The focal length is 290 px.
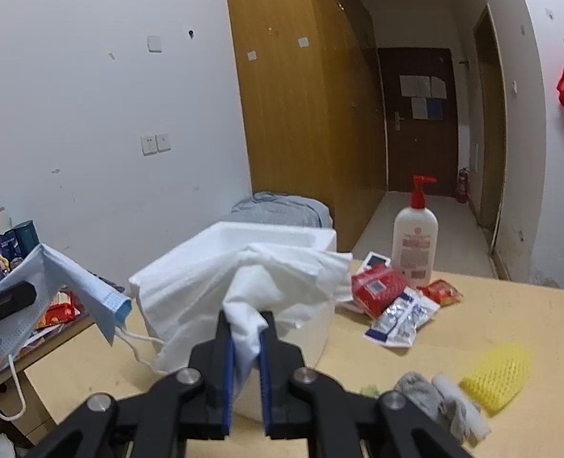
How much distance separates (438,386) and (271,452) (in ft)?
0.672

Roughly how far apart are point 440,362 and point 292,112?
163.9cm

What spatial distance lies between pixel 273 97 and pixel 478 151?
2.456 metres

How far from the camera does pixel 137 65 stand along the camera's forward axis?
108.5 cm

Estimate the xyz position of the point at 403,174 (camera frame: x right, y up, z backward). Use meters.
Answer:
(1.729, 0.778, -3.837)

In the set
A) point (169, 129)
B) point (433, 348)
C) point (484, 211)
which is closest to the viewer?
point (433, 348)

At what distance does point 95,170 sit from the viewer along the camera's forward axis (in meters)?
0.994

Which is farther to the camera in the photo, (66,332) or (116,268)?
(116,268)

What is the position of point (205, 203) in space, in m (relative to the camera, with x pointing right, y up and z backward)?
(-0.433, 0.147, -1.627)

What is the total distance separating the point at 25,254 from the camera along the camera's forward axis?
0.695 meters

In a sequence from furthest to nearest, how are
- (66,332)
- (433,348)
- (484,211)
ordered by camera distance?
1. (484,211)
2. (66,332)
3. (433,348)

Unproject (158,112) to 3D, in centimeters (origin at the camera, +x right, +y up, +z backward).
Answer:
(-58.0, 57.7, -124.7)

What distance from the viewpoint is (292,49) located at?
152.8cm

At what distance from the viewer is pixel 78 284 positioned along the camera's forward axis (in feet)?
0.528

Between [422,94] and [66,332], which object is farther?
[422,94]

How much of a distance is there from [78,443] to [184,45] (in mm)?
1721

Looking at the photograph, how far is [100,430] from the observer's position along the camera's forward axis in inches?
1.79

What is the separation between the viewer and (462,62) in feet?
8.957

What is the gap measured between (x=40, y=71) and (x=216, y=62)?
107.4 centimetres

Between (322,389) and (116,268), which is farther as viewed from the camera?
(116,268)

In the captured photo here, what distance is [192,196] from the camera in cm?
151.9

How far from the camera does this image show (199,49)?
1.411 metres

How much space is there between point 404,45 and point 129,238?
157.76 inches
